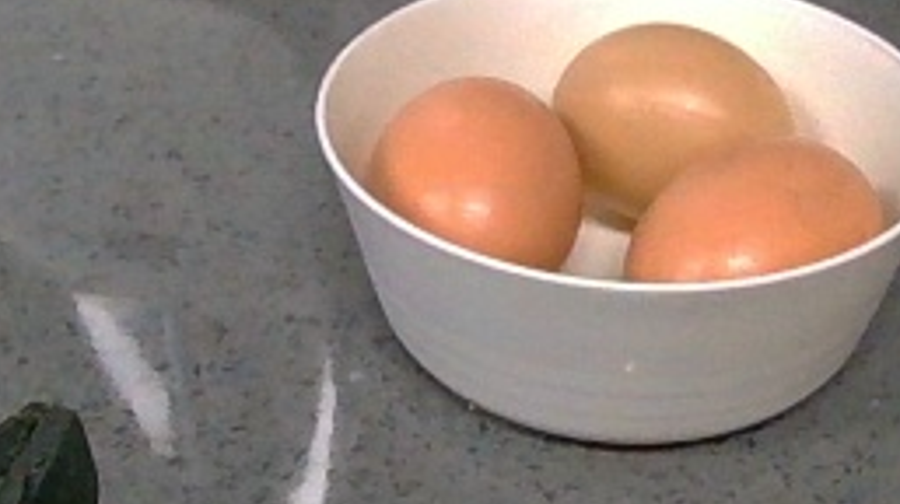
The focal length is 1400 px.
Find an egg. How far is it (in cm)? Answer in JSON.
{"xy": [474, 162], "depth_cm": 25.9}
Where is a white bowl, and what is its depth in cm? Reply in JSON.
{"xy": [583, 355], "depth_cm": 22.8}
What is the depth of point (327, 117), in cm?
25.9
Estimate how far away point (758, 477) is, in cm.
24.4
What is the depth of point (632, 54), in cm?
28.7
